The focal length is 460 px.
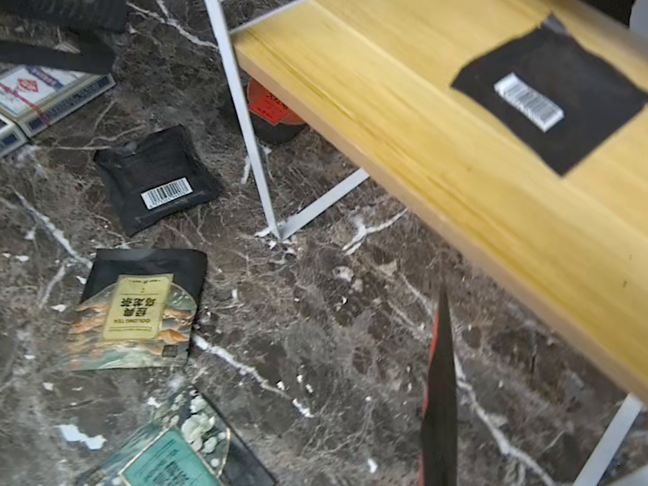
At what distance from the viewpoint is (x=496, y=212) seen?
19.2cm

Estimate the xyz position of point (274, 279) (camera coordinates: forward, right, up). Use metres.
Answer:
(0.376, -0.034, -0.027)

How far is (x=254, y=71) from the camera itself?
10.19 inches

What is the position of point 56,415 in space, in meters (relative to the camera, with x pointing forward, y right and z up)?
(0.336, -0.163, -0.103)

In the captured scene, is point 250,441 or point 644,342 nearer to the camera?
point 644,342

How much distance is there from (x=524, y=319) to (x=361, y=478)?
162 millimetres

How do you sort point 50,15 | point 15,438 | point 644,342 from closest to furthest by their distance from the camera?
point 644,342
point 50,15
point 15,438

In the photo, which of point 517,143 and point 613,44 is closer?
point 517,143

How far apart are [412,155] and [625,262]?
0.10 meters

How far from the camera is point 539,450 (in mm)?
287

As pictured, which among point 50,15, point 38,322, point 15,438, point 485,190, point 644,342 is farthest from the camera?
point 38,322

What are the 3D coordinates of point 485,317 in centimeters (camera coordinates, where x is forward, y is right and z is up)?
(34.2, 12.7, -5.4)

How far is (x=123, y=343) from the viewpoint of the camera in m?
0.35

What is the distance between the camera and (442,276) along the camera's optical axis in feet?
1.20

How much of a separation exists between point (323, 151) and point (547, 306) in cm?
30.9

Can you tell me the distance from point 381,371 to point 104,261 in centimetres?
22.2

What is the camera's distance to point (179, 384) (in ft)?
1.11

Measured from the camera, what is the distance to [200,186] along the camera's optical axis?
427 millimetres

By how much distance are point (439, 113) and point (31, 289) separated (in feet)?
1.05

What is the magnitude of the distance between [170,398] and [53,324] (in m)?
0.10

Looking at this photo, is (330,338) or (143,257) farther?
(143,257)

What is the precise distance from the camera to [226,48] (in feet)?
0.87

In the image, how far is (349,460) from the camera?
0.982 ft
